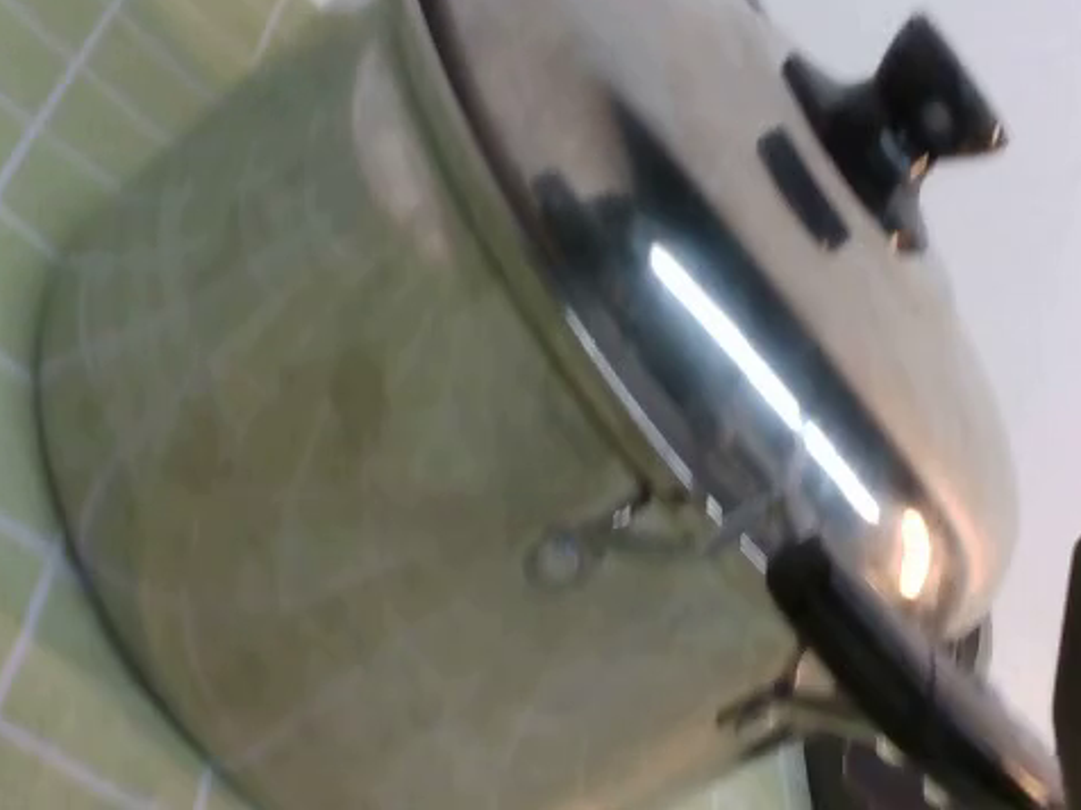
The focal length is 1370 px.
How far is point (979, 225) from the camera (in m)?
0.632
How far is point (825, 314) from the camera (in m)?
0.282
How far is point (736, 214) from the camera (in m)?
0.276
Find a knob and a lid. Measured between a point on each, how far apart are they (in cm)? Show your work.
Knob: pixel (916, 116), depth: about 34.6 cm
Lid: pixel (716, 209), depth: about 27.2 cm
Difference in the image plane: about 6.1 cm
Depth difference = 34.6 - 27.2 = 7.4 cm
Distance = sqrt(difference in the image plane^2 + depth difference^2) = sqrt(6.1^2 + 7.4^2) = 9.6 cm
